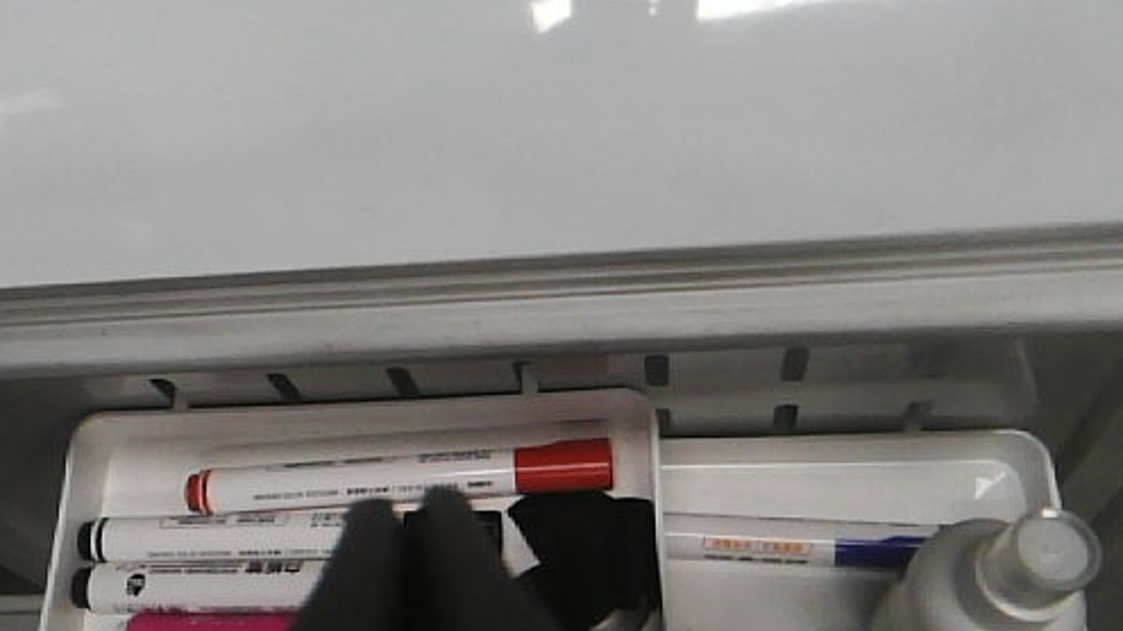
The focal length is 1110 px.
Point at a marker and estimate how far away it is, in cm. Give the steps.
Pixel: (575, 464)
Edge pixels: (184, 490), (612, 463)
Size in the image = √((612 − 184)² + (490 − 463)²) = 429 px
True size ≈ 14.2 cm
Distance = focal length × true size / size in the image = 1110 × 14.2 / 429 = 36.7 cm
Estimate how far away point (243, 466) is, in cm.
37.8
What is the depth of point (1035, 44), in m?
0.183
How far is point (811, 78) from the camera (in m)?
0.191
